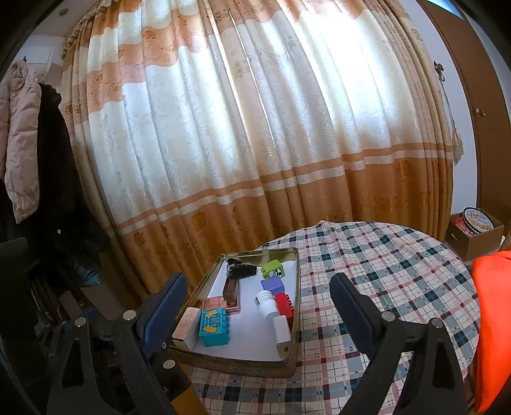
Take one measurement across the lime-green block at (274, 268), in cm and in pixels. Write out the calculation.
Physical size: about 4.7 cm
Opposite edges: (262, 273), (283, 266)
Size in the image = sqrt((283 - 262)^2 + (273 - 266)^2) = 22 px
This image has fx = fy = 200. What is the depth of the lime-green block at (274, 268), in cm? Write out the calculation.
Distance from the camera = focal length * physical size / size in the image = 200 * 4.7 / 22 = 42.7 cm
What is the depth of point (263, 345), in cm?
25.4
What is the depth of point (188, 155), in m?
0.770
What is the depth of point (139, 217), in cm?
89.3
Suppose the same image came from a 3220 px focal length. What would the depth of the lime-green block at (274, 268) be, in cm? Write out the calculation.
Distance from the camera = focal length * physical size / size in the image = 3220 * 4.7 / 22 = 687.9 cm
